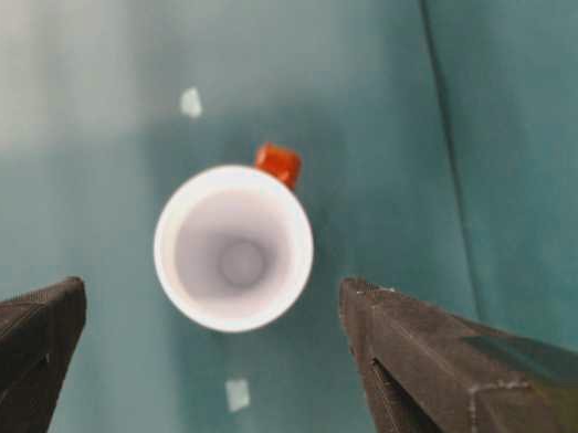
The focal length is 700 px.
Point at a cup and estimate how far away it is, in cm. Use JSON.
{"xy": [232, 242], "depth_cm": 41.3}
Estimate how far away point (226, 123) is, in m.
0.433
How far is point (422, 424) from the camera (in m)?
0.101
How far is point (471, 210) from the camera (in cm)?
42.5
